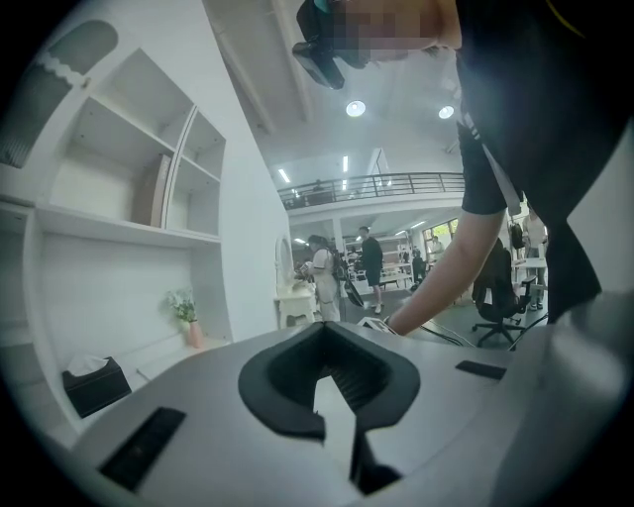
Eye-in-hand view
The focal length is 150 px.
Q1. Tell me how far into the scene the spot at (316, 209) sits, measured from the camera. Answer in cm.
A1. 395cm.

Q2. Quick check: how far is the spot at (276, 241) from the spot at (398, 199) (cm)?
A2. 343cm.

Q3. What's the straight distance from the spot at (396, 131) over to the spot at (350, 134) (cm)?
A3. 143cm.

Q4. What depth would a depth sensor at the camera report for the spot at (398, 199) (cm)?
A4. 358cm.

Q5. Depth to the spot at (446, 160), please. Answer in cm.
A5. 342cm.

Q6. How far into the scene is the spot at (298, 115), counting from the camera (cm)?
A6. 333cm.

Q7. Compute the depth of the spot at (350, 134) in camera coordinates. Answer in cm.
A7. 363cm.

Q8. Along the viewing direction, how far away is the spot at (396, 131) (cm)?
A8. 341cm.

